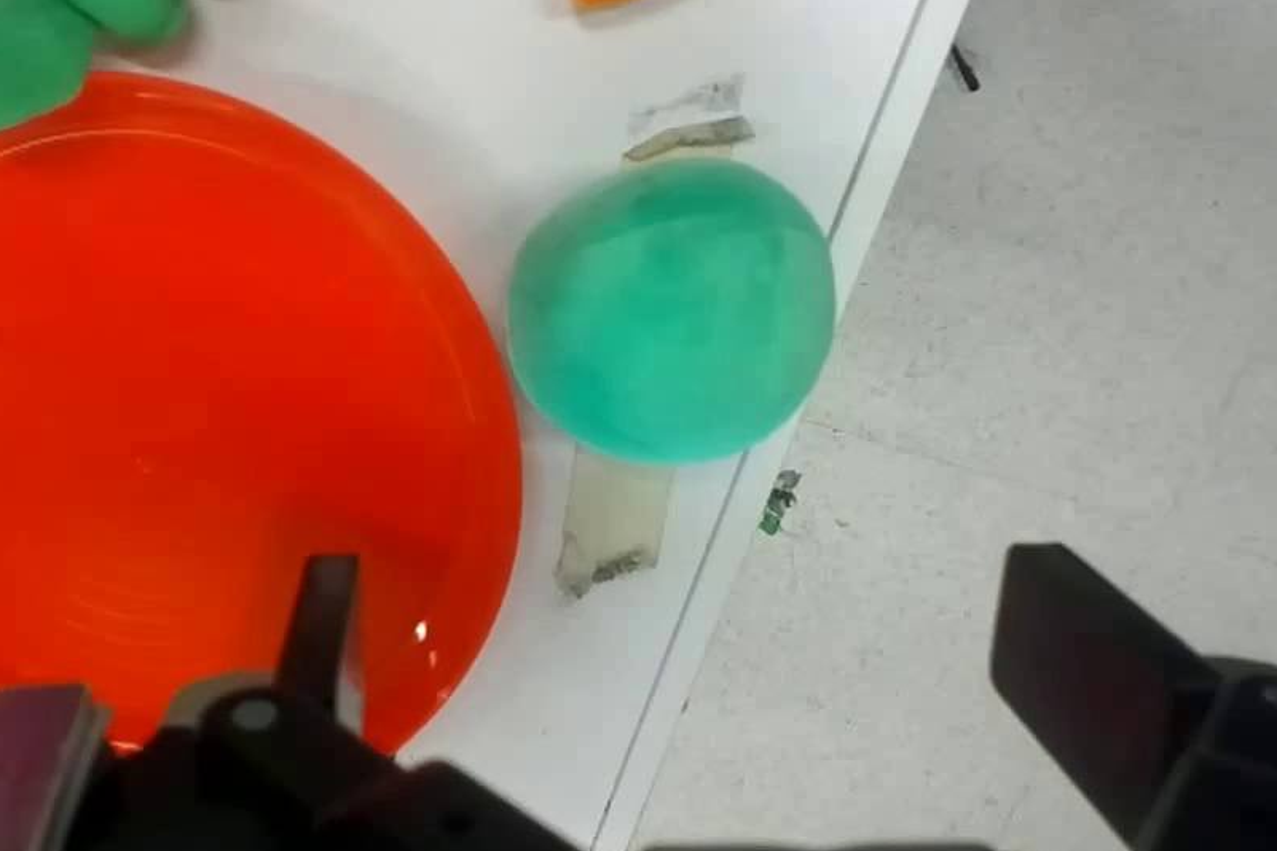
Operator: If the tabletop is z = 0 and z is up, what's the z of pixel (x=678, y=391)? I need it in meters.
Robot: 0.054 meters
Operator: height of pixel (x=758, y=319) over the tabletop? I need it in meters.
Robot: 0.055 meters
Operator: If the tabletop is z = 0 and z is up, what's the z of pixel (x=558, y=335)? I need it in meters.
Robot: 0.047 meters
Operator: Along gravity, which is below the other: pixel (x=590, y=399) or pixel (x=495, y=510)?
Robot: Pixel (x=495, y=510)
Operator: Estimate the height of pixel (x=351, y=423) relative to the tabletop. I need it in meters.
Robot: 0.000 meters
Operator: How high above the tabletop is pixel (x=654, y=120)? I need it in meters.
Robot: 0.000 meters
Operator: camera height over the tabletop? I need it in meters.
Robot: 0.278 meters
